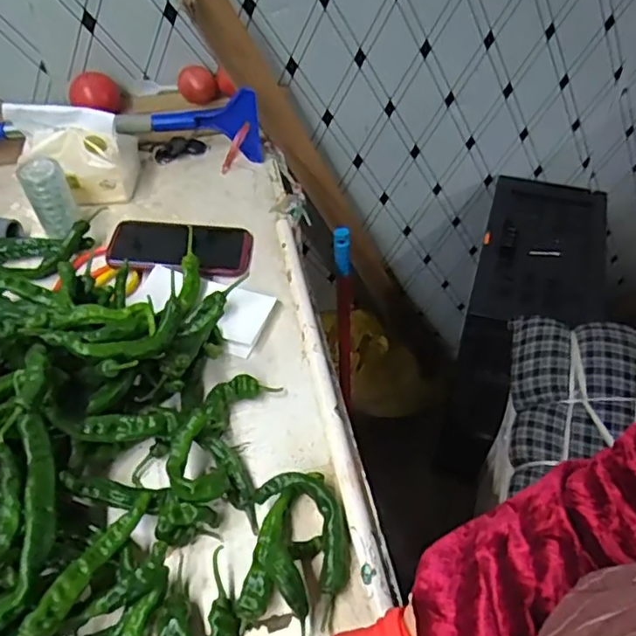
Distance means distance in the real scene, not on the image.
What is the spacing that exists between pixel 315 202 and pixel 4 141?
0.512 m

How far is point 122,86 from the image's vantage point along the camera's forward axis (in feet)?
3.223

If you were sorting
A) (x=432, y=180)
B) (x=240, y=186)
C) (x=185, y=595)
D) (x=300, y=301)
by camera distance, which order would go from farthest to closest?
(x=432, y=180), (x=240, y=186), (x=300, y=301), (x=185, y=595)

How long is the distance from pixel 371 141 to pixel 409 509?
2.802ft

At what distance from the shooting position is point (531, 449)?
0.859 meters

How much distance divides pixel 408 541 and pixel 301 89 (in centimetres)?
103.1

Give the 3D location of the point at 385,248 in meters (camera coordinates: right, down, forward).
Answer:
(0.160, -0.162, 1.418)

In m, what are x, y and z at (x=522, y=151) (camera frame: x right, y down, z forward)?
(0.473, -0.384, 1.385)

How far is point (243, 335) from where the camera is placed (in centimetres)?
69.7

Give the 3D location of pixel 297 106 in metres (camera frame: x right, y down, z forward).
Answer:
(-0.036, -0.378, 1.092)

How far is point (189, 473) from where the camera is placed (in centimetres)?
59.5

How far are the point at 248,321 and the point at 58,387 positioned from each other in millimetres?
223

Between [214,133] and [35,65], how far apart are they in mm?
276

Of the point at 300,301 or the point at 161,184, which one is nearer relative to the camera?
the point at 300,301

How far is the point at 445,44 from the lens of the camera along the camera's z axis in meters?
1.135

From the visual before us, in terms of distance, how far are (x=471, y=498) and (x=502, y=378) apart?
0.480 metres

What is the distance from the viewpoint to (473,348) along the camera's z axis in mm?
1088

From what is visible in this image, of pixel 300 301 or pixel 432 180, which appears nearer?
pixel 300 301

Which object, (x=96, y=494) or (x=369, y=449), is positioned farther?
(x=369, y=449)

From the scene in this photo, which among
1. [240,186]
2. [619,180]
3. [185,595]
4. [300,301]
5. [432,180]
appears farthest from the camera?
[619,180]

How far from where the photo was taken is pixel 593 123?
4.710 ft

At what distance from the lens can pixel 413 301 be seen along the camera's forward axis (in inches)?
61.87

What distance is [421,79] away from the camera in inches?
46.05
